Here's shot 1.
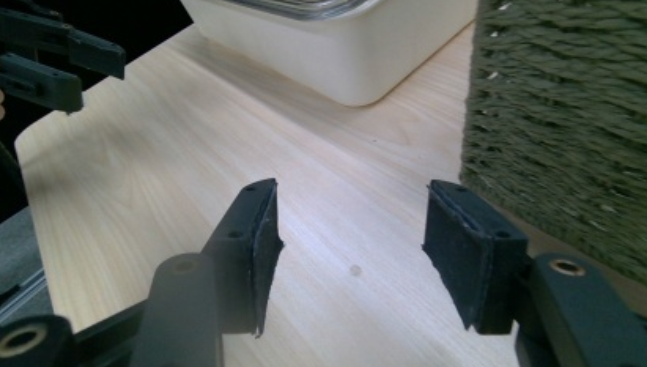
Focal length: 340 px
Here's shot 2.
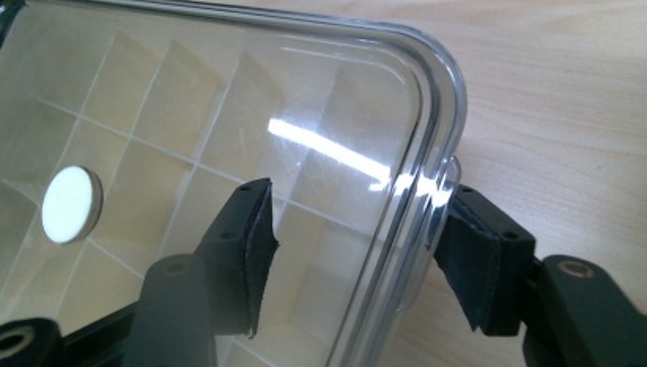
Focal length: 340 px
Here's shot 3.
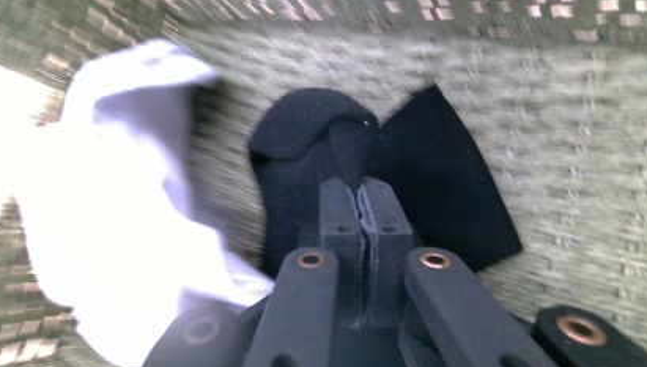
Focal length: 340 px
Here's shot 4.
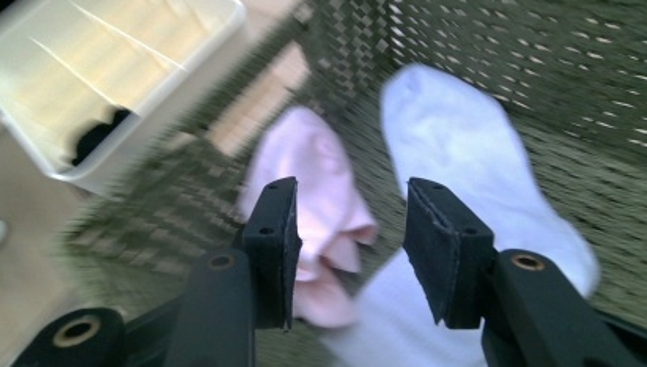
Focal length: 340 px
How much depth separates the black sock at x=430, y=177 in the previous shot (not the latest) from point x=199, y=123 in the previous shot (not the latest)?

6.2 centimeters

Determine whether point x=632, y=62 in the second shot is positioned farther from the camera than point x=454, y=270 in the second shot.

yes

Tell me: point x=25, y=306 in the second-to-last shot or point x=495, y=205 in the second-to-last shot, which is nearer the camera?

point x=495, y=205 in the second-to-last shot

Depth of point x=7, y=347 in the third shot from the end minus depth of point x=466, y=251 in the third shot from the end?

-2.9 centimeters

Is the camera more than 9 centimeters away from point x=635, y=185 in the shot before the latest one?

yes

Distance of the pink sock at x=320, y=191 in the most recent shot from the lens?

20.7 centimeters

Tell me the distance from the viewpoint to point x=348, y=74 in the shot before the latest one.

19.5 centimeters

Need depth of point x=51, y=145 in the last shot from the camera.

29.8 centimeters

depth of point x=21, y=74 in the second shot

23.4 centimeters

